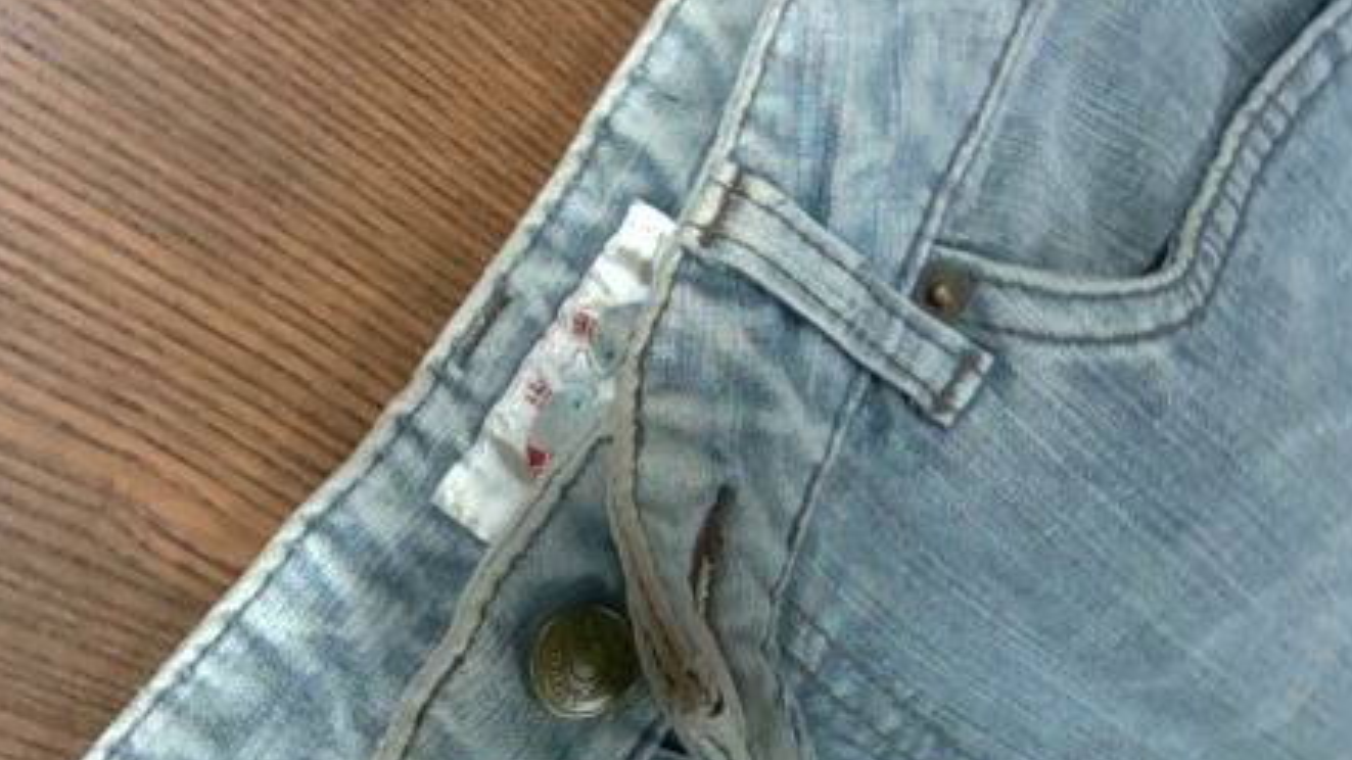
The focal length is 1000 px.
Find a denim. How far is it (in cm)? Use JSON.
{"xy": [1059, 559], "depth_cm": 16.2}
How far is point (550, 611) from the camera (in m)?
0.142
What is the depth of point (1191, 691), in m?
0.178
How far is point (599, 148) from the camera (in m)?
0.135
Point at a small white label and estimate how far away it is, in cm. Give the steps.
Pixel: (556, 399)
Edge pixels: (466, 524), (674, 225)
Size in pixels = √((674 − 466)² + (524 − 225)²) = 364 px
True size ≈ 5.0 cm
Distance = focal length × true size / size in pixels = 1000 × 5.0 / 364 = 13.7 cm
